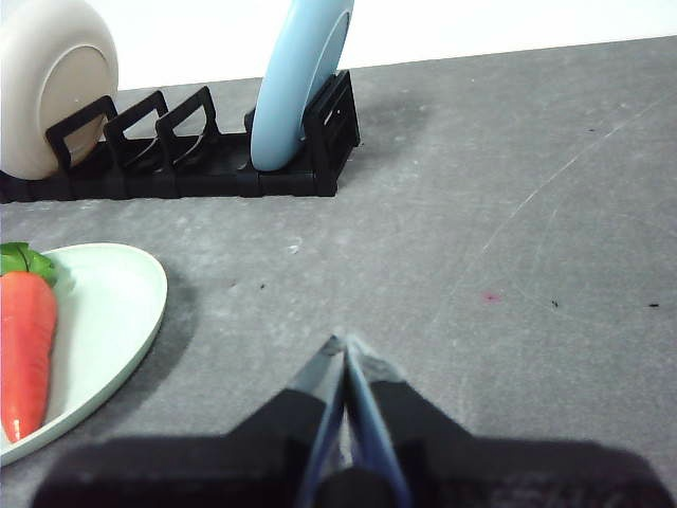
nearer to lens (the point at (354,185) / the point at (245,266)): The point at (245,266)
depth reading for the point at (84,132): 21 inches
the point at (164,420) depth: 10 inches
